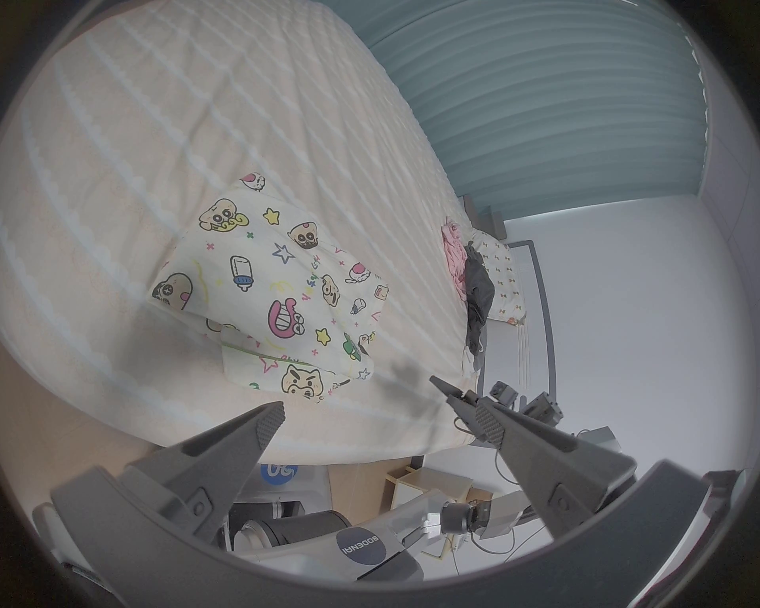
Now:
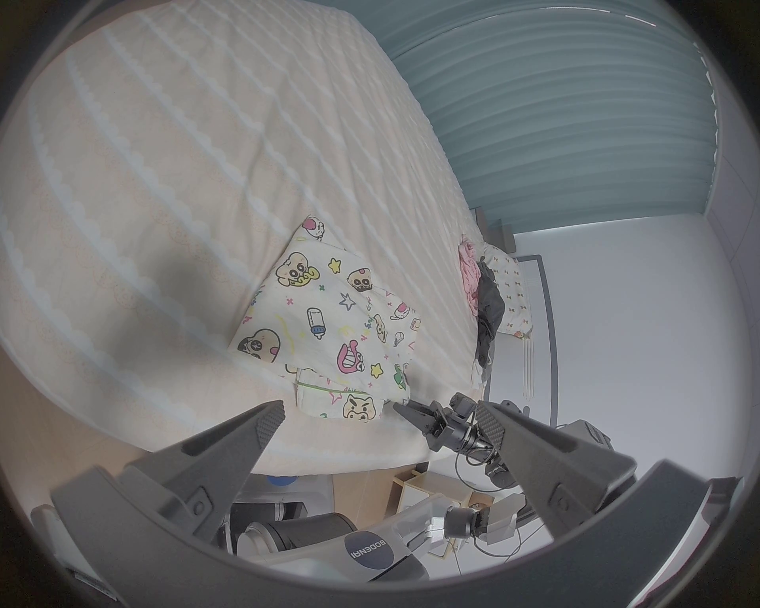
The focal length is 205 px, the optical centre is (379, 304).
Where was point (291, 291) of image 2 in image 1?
[213, 236]
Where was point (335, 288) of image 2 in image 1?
[267, 237]
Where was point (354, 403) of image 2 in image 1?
[296, 375]
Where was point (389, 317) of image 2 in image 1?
[344, 279]
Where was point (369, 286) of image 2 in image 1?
[315, 242]
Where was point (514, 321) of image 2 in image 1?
[506, 307]
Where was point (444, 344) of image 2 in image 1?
[426, 326]
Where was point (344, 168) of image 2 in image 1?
[298, 132]
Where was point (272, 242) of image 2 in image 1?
[207, 195]
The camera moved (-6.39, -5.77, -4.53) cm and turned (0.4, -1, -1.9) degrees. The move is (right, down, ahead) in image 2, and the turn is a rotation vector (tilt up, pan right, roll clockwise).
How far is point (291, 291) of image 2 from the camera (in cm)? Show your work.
Match in image 1: (213, 236)
Lens distortion: too large to triangulate
Estimated depth ≈ 22.3 cm
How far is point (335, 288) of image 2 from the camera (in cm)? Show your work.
Match in image 1: (267, 237)
Lens distortion: too large to triangulate
Estimated depth ≈ 25.9 cm
